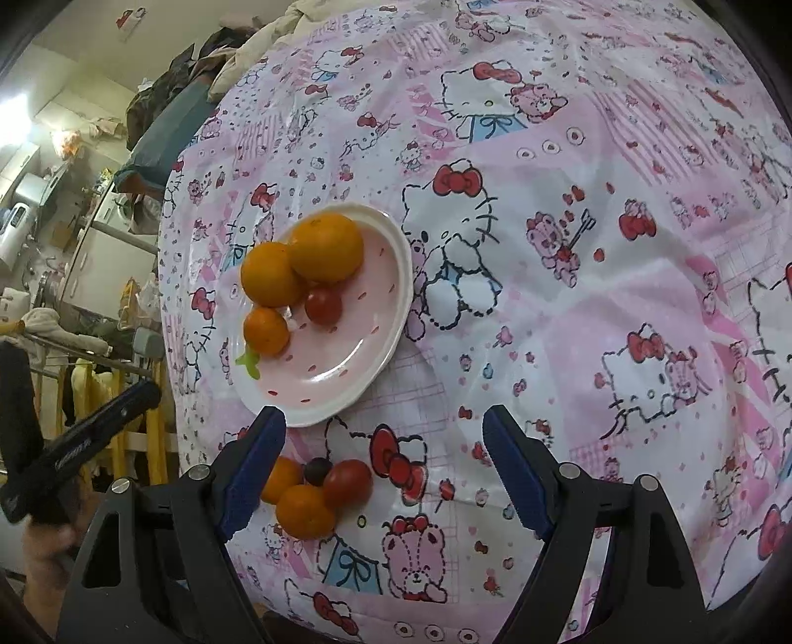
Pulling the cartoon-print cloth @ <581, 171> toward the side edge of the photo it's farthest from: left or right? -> left
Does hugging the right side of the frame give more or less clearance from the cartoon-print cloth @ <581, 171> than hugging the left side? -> less
